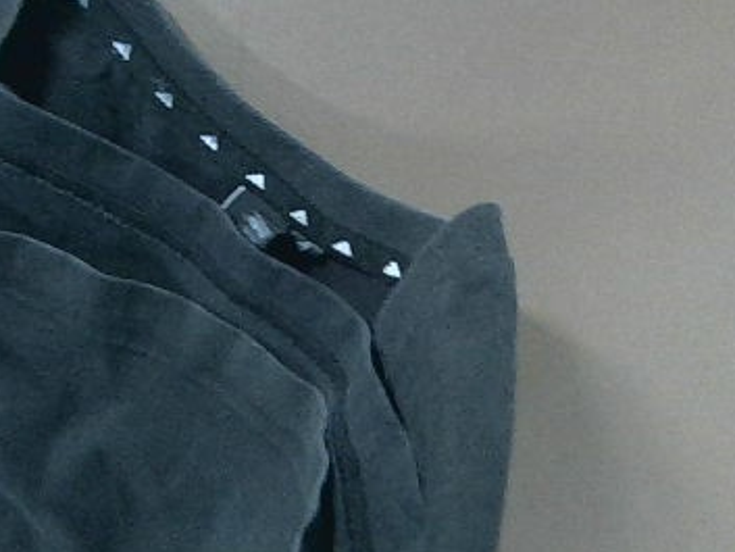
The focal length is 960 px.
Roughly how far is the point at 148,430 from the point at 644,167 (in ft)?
0.565

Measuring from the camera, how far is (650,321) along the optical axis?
11.79 inches

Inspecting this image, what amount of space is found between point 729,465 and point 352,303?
0.415 ft

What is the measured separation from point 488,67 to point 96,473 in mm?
176

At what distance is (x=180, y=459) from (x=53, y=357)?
0.052 metres

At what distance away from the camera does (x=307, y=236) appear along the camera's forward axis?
296 millimetres

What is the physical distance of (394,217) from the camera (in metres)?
0.292

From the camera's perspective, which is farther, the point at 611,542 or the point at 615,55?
the point at 611,542

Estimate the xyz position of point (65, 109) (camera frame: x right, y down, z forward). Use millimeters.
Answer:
(-96, -53, 300)

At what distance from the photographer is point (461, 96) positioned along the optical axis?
0.968 feet

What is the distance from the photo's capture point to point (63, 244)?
0.300m

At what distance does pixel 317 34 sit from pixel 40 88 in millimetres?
90

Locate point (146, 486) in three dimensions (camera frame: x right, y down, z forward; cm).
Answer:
(-7.0, 6.7, 30.3)

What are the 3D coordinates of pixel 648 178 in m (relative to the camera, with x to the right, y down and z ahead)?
(0.084, -0.029, 0.293)

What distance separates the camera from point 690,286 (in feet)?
0.974

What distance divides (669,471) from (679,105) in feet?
0.369

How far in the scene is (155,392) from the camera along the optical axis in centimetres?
29.9

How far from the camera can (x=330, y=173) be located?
0.294 metres

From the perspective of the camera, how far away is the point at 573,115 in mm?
293
